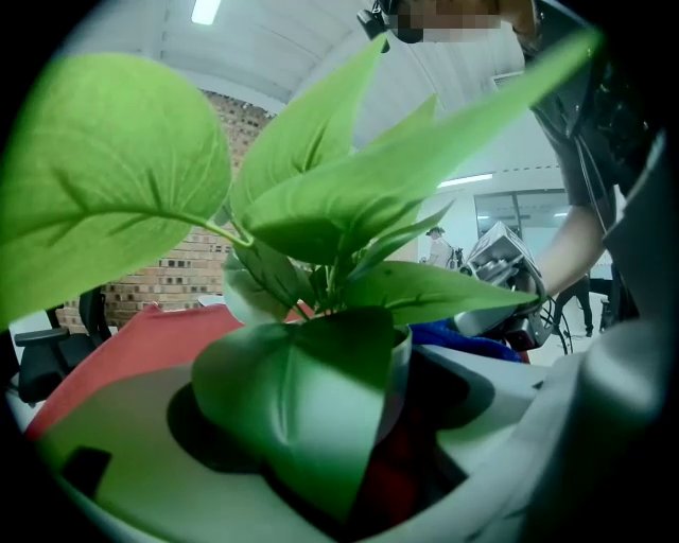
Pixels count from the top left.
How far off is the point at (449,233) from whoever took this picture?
3570 mm

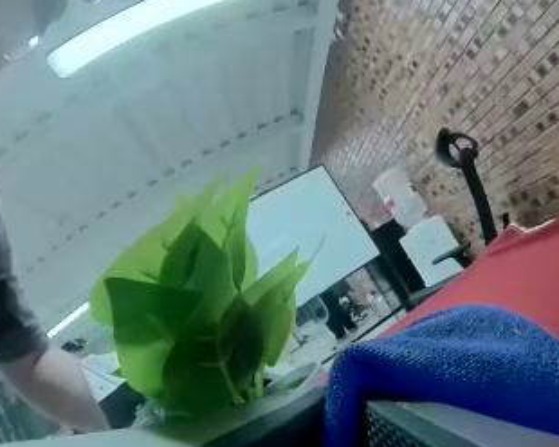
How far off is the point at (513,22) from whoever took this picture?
784 mm

